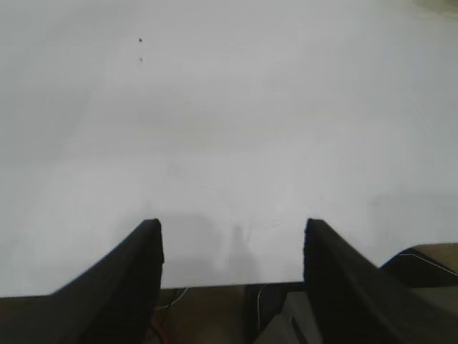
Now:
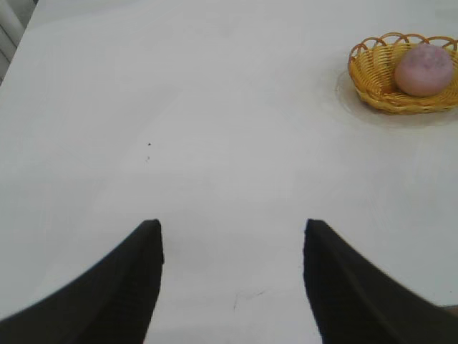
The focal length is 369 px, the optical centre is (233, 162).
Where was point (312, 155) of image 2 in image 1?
[344, 76]
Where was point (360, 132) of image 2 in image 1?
[404, 47]
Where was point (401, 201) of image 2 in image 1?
[444, 136]
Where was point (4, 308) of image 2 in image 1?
[10, 249]
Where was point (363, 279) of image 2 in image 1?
on the gripper
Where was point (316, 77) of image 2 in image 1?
out of view
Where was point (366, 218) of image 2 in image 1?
[401, 155]
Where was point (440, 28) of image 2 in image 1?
out of view
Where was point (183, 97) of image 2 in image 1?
out of view
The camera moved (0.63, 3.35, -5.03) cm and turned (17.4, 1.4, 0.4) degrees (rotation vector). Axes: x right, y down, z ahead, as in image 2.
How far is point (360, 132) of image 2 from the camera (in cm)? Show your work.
In image 1: (404, 47)
Lens distortion: small
With the camera's turn undone = (404, 47) rotated by (-17.4, -1.4, -0.4) degrees = (385, 162)
Shift in y = 162 - 132 = 30 px
Pixels from centre = 162 - 162 = 0 px
Depth = (focal length × move down - pixels from centre × move ahead) / shift = (369 × 3.35 - 0 × (-5.03)) / 30 = (1236.15 - 0) / 30 = 1236.15 / 30 = 41.2 cm
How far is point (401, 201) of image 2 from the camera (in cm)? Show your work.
In image 1: (444, 136)
Lens distortion: small
With the camera's turn undone = (444, 136) rotated by (-17.4, -1.4, -0.4) degrees = (437, 248)
Shift in y = 248 - 201 = 47 px
Pixels from centre = 248 - 162 = 86 px
Depth = (focal length × move down - pixels from centre × move ahead) / shift = (369 × 3.35 - 86 × (-5.03)) / 47 = (1236.15 - (-432.58)) / 47 = 1668.73 / 47 = 35.5 cm
